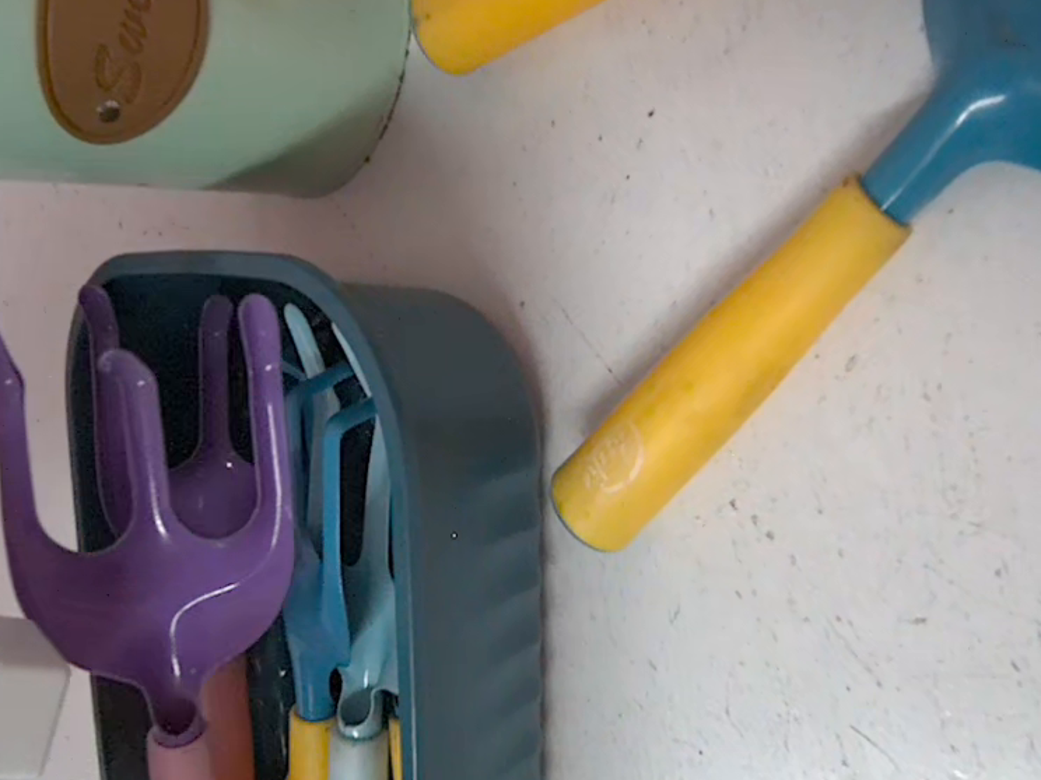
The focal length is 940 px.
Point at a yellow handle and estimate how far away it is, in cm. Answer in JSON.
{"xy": [719, 372], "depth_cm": 20.8}
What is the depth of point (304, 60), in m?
0.253
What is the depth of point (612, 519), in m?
0.228
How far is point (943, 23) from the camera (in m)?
0.175
